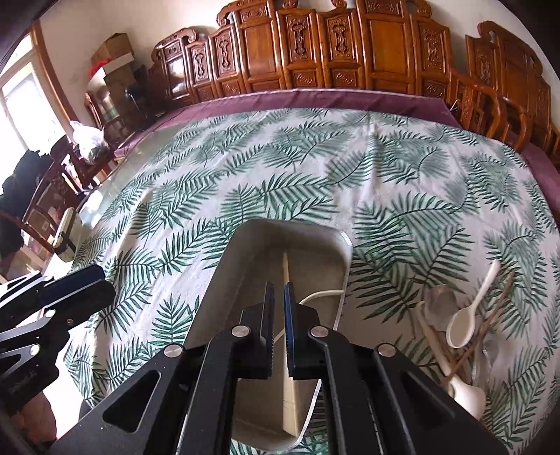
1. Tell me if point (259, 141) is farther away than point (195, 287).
Yes
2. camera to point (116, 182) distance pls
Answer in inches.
About 21.2 inches from the camera.
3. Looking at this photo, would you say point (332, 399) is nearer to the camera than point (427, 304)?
Yes
